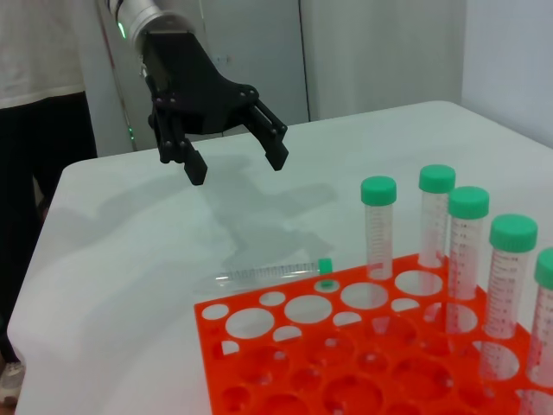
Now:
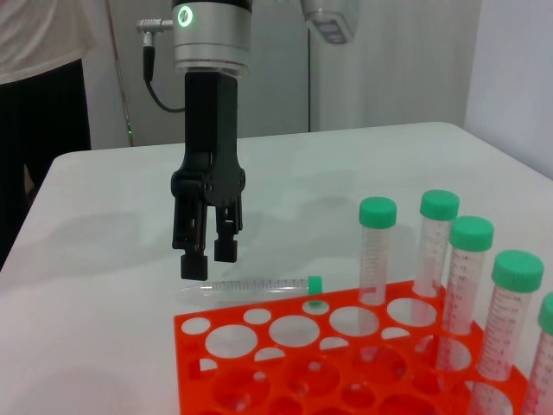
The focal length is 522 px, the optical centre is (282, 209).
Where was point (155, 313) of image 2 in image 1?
[174, 305]
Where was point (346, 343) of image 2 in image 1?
[359, 317]
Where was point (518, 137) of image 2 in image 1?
[515, 110]
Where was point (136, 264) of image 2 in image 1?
[153, 262]
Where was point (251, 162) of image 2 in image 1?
[254, 155]
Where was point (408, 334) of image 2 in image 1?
[417, 304]
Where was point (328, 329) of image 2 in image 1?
[340, 305]
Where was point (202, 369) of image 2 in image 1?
[225, 350]
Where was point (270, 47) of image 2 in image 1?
[263, 41]
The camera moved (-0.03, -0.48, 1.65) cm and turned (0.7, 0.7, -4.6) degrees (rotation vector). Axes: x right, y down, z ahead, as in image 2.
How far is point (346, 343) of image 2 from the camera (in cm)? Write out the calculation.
Match in image 1: (359, 317)
Lens distortion: small
With the camera's turn undone = (359, 317) rotated by (-0.7, -0.7, 4.6) degrees = (344, 329)
Disparity in y = 329 - 343 = -14 px
Pixels from centre = 329 - 209 = 120 px
Depth = (focal length × move down - pixels from centre × move ahead) / disparity = (522 × (-0.48) - 120 × 1.65) / (-14) = (-250.56 - 198) / (-14) = -448.56 / (-14) = 32.0 cm
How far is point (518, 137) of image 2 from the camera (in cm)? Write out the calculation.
Match in image 1: (515, 110)
Lens distortion: small
With the camera's turn undone = (515, 110) rotated by (-0.7, -0.7, 4.6) degrees = (514, 136)
Disparity in x = 514 - 518 = -4 px, too small to triangulate
Depth by eye ≈ 74.5 cm
